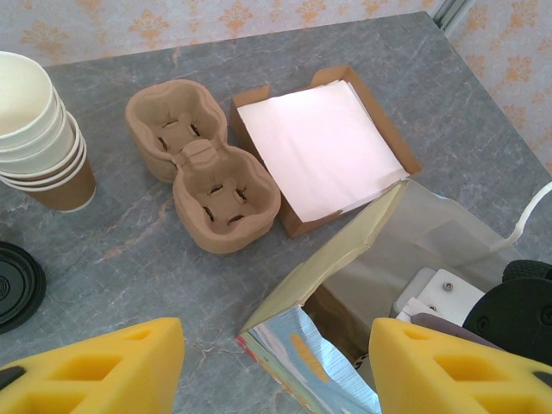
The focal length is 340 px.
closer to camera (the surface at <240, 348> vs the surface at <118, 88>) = The surface at <240, 348>.
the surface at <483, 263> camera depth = 23 cm.
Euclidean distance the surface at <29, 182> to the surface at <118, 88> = 24 cm.
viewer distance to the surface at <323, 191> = 46 cm.
